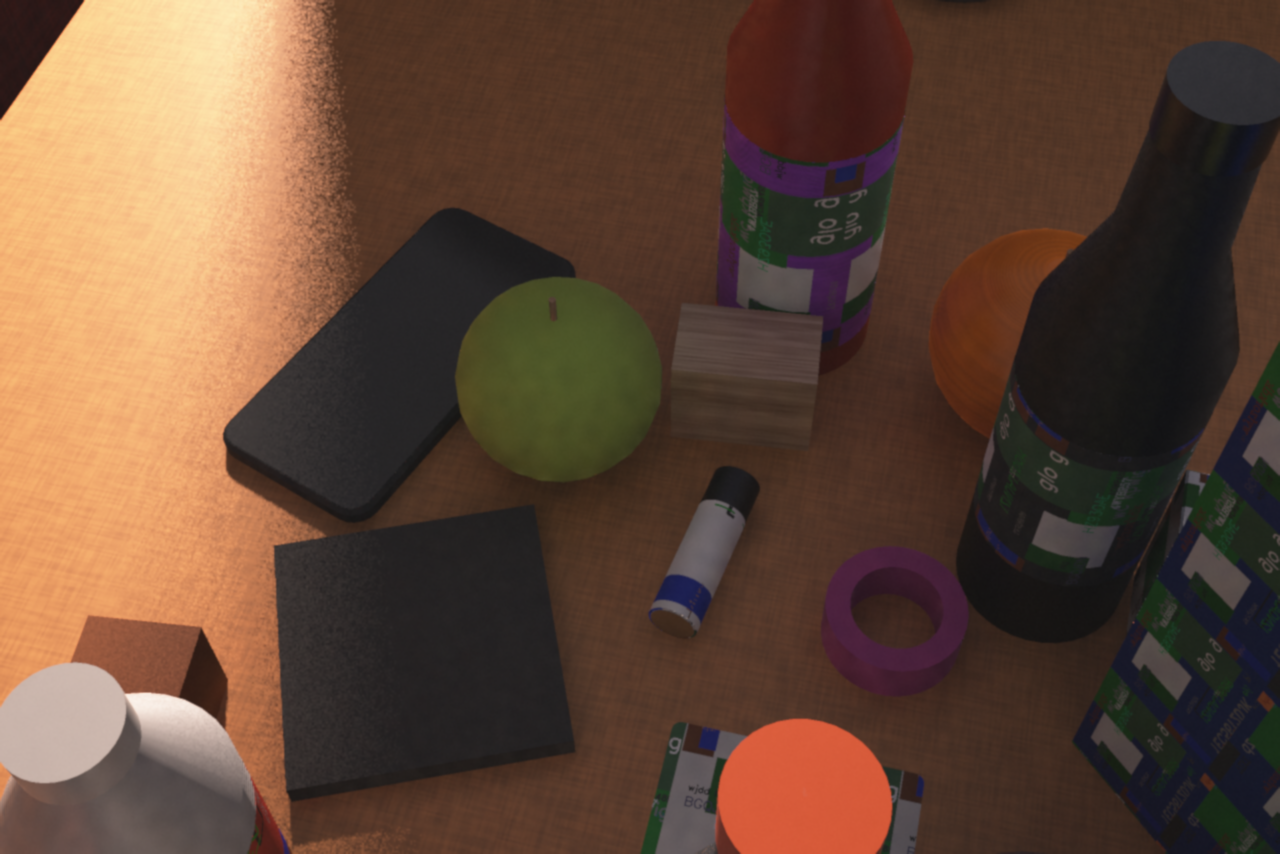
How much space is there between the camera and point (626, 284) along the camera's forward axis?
2.101 feet

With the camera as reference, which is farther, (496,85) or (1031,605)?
(496,85)

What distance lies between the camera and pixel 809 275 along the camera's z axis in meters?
0.560

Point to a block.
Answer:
[745,376]

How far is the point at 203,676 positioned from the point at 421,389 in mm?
145

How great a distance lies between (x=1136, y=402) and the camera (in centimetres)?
42.7

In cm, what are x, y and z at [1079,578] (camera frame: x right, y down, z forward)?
(14.4, 5.0, 50.3)

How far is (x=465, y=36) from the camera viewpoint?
0.733m

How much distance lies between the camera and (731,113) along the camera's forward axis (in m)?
0.524

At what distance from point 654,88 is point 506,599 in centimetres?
28.1

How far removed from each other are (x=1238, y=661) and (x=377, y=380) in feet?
1.099

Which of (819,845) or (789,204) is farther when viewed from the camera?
(789,204)

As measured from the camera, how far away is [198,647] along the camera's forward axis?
503 mm

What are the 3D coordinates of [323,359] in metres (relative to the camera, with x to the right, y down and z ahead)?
(-0.126, -0.027, 0.608)

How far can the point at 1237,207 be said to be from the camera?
388mm

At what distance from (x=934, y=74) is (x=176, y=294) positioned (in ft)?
1.168

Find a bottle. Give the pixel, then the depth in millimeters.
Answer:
[1122, 361], 422 millimeters

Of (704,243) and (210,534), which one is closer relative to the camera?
(210,534)

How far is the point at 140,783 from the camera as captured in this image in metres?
0.366
